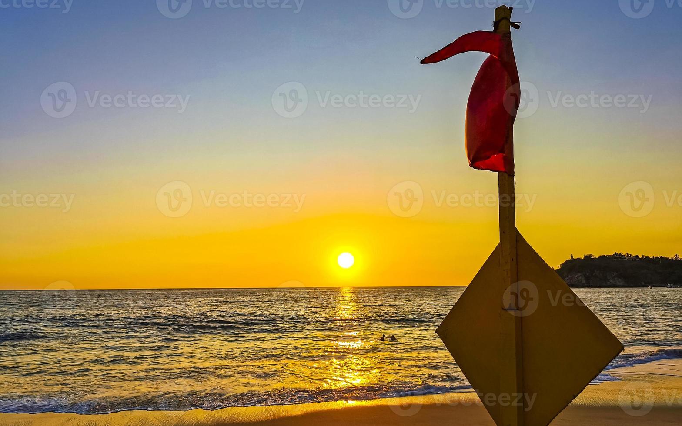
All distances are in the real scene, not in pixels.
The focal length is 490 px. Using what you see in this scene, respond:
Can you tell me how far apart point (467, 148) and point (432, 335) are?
28825 mm

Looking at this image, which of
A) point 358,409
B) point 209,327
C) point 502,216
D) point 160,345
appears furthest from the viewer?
point 209,327

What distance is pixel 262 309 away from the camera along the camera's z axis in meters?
62.2

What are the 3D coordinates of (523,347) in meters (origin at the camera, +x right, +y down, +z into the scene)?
(1.03, 0.76, 2.81)

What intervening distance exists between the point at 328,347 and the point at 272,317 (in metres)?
25.7

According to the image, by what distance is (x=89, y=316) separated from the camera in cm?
4962

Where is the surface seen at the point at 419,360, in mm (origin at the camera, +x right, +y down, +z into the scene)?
(3045, 5743, 19266)

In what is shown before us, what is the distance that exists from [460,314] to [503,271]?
429mm

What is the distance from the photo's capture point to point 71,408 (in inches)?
467

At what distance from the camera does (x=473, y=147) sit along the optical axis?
2.96m

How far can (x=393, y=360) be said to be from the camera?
19578mm

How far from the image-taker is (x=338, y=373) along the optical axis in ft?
54.2

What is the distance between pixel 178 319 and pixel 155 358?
26539mm

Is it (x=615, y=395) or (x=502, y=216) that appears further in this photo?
(x=615, y=395)

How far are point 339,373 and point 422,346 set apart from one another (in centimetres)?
881

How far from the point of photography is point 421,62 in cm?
327

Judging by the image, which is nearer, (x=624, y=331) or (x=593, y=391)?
(x=593, y=391)

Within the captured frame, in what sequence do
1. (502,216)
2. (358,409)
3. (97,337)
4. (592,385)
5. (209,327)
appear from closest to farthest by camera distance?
(502,216) < (358,409) < (592,385) < (97,337) < (209,327)

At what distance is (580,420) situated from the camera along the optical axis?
32.3 feet

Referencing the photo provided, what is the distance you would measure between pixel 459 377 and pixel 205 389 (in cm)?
768

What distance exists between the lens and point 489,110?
290cm

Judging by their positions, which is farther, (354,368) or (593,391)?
(354,368)

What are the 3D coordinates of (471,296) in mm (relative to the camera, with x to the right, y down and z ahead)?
(807, 516, 3061)
